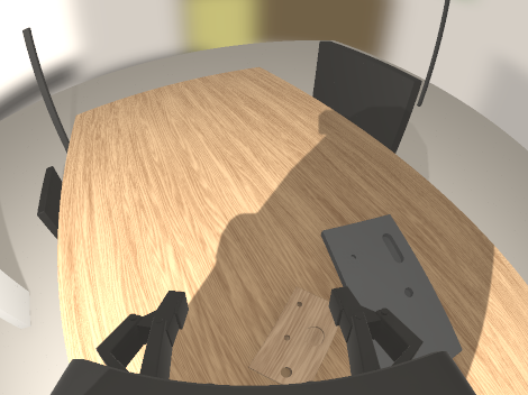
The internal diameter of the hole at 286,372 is 1.0 cm.
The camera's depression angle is 47 deg.
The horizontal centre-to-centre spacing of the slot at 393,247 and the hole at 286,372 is 18.5 cm.
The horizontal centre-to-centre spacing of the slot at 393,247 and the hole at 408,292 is 5.9 cm.
